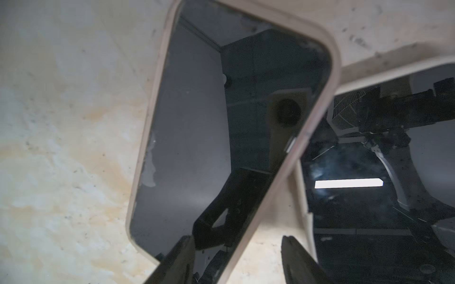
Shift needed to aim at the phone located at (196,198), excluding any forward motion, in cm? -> 2.2 left, 1.7 up
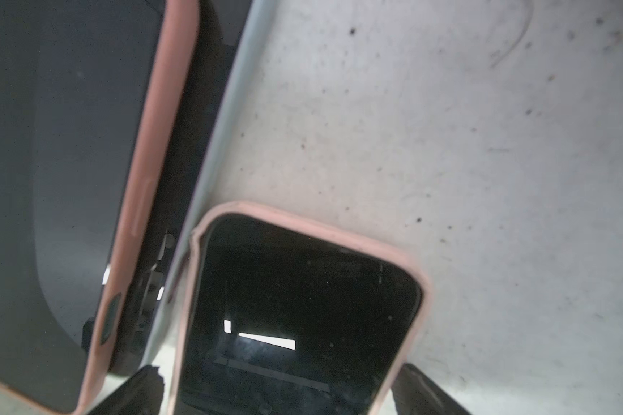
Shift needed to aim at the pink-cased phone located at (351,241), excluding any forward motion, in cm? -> 2.3 right, 4.9 up
